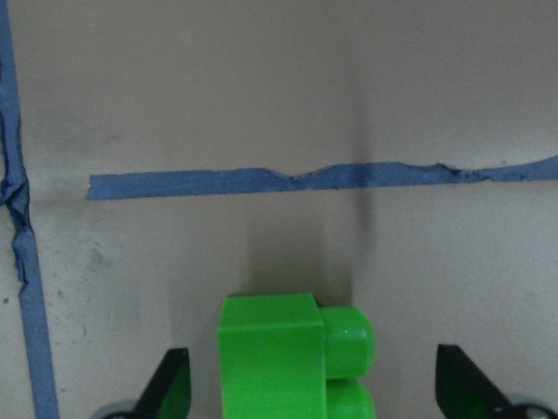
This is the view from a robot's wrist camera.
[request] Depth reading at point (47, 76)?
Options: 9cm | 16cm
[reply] 16cm
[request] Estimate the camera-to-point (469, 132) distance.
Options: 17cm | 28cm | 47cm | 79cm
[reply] 17cm
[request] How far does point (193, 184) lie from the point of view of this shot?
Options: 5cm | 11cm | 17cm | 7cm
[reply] 17cm
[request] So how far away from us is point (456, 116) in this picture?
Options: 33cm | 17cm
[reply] 17cm
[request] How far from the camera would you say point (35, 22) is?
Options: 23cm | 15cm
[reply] 15cm
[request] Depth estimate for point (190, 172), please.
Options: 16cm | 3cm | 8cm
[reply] 16cm
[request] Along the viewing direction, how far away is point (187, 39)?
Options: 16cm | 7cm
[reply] 16cm
